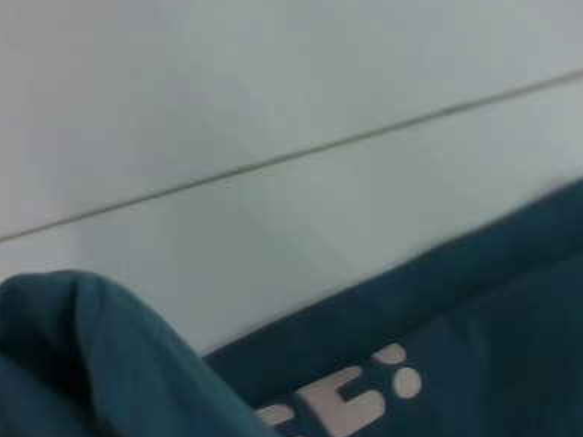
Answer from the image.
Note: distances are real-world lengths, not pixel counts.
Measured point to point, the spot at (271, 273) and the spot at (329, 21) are 6.9 inches apart.
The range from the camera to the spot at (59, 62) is 19.2 inches.
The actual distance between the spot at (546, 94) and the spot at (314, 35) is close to 5.6 inches.
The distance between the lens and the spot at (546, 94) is 21.8 inches.
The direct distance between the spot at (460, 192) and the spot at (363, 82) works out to 3.3 inches.
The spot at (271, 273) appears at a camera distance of 17.8 inches.
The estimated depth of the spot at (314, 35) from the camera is 21.2 inches.
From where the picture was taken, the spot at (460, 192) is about 19.8 inches away.
